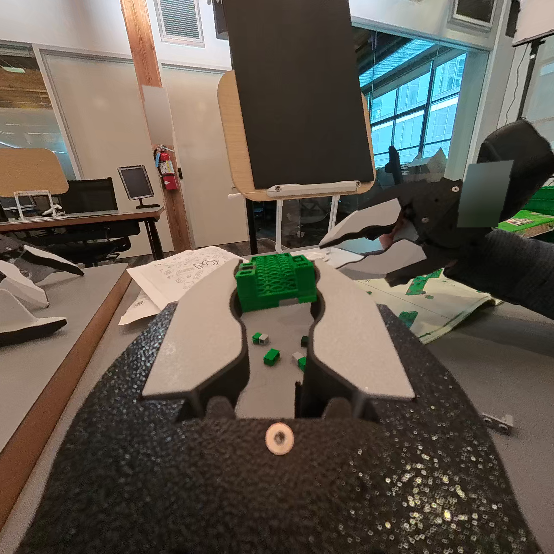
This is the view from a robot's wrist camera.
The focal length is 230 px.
Which one is more distant from the lens: the green lego assembly @ (275, 282) or the stand @ (316, 189)? Use a full sentence.
Answer:
Between the stand @ (316, 189) and the green lego assembly @ (275, 282), the one that lies farther from the camera is the stand.
What is the depth value of pixel (476, 399)? (Unit: centimetres) Tell me briefly.
Answer:
The distance between the lens and pixel (476, 399) is 18.6cm.
In this image, which is closer: pixel (58, 211) or pixel (216, 50)? Use a full sentence.
Answer:
For pixel (58, 211) versus pixel (216, 50), closer to the camera is pixel (58, 211).
Report the depth value at pixel (535, 203). (Unit: centimetres) Tell me briefly.
Answer:
Pixel (535, 203) is at a depth of 60.5cm.
between pixel (135, 152) and pixel (517, 17) which is further from camera
Use a full sentence.
Answer:
From the camera's viewpoint, the farther of pixel (135, 152) and pixel (517, 17) is pixel (135, 152).
depth from camera for pixel (506, 461)
(Unit: centimetres) Tell me briefly.
Answer:
Pixel (506, 461) has a depth from the camera of 14.5cm.
What's the spatial distance between the green lego assembly @ (275, 282) and the stand @ (316, 189)? (Unit: centimetres) Use a full sentence.
Answer:
As the crow flies, the green lego assembly @ (275, 282) to the stand @ (316, 189) is 41.7cm.
Straight-line distance, pixel (216, 50) to pixel (476, 399)? (Unit: centimetres) Tell me briefly.
Answer:
The 3D distance between pixel (216, 50) and pixel (476, 399) comes to 429.1cm.
